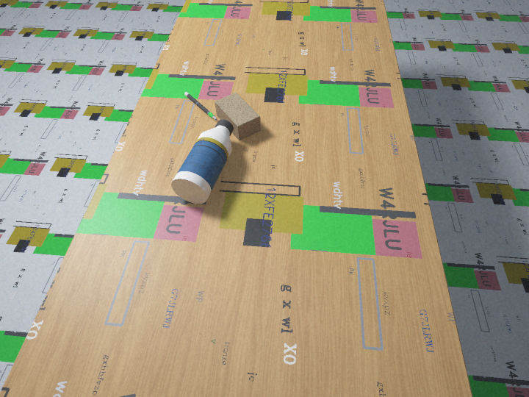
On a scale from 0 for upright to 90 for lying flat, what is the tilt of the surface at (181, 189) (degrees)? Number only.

0

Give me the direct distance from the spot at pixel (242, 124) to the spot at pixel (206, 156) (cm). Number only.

10.9

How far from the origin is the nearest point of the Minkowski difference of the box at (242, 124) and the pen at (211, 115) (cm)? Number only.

0.5

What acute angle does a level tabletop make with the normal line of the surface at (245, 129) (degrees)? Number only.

0

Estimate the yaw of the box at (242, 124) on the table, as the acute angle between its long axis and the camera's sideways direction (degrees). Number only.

56

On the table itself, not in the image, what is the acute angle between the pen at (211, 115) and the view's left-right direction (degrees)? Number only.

49

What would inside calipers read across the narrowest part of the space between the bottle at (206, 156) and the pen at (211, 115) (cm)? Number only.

4.6

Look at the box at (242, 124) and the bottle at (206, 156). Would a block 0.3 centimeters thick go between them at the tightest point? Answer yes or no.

yes

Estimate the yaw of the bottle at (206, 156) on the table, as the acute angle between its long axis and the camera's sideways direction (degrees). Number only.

72

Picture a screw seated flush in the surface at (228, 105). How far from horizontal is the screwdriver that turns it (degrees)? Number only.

90

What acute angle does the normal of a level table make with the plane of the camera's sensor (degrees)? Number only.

54

